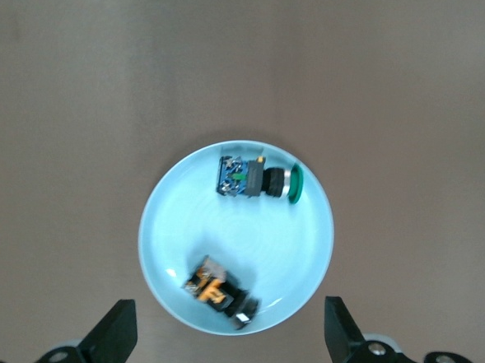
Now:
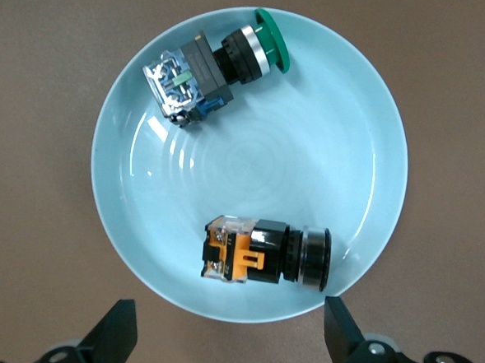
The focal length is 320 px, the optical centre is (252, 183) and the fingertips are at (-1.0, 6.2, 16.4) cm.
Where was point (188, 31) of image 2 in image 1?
[256, 149]
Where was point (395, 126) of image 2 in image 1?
[323, 263]
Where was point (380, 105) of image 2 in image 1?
[323, 247]
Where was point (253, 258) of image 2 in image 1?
[216, 295]
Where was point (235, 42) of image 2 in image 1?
[277, 174]
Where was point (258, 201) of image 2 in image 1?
[230, 257]
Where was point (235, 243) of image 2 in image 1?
[212, 282]
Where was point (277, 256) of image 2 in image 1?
[230, 301]
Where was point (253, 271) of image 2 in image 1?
[211, 301]
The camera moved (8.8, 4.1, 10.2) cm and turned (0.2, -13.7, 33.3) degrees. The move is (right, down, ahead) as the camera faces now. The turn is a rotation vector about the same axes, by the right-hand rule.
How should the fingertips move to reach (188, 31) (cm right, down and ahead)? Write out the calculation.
Match in image 1: (256, 149)
Lens distortion: small
Without the rotation = (256, 149) rotated by (-0.2, 13.7, -33.3) degrees = (310, 131)
Shift in x = 310 − 188 = 122 px
Pixels from centre = 310 − 252 = 58 px
Depth = (focal length × move right − pixels from centre × move ahead) ÷ shift = (320 × 8.8 − 58 × 10.2) ÷ 122 = (2816 − 591.6) ÷ 122 = 2224.4 ÷ 122 = 18.2 cm
Right of the camera = (x − centre x) × depth ÷ focal length = (188 − 252) × 18.2 ÷ 320 = -3.6 cm
Down from the camera = (y − centre y) × depth ÷ focal length = (31 − 183) × 18.2 ÷ 320 = -8.6 cm
From the fingertips = (right, down, depth) − fingertips = (-3.6, -8.6, 18.2) − (-1.0, 6.2, 16.4) = (-2.6, -14.8, 1.8) cm
Between the fingers? no
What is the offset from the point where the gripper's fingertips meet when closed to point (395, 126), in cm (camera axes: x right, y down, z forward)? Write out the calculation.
Match in image 1: (323, 263)
Lens distortion: small
Without the rotation = (323, 263) rotated by (-0.2, 13.7, -33.3) degrees = (443, 192)
Shift in y = 192 − 126 = 66 px
Pixels from centre = 192 − 183 = 9 px
Depth = (focal length × move down − pixels from centre × move ahead) ÷ shift = (320 × 4.1 − 9 × 10.2) ÷ 66 = (1312 − 91.8) ÷ 66 = 1220.2 ÷ 66 = 18.5 cm
Right of the camera ≈ 8.4 cm
Down from the camera ≈ -3.4 cm
From the fingertips = (right, down, depth) − fingertips = (8.4, -3.4, 18.5) − (-1.0, 6.2, 16.4) = (9.4, -9.6, 2.1) cm
Between the fingers? no
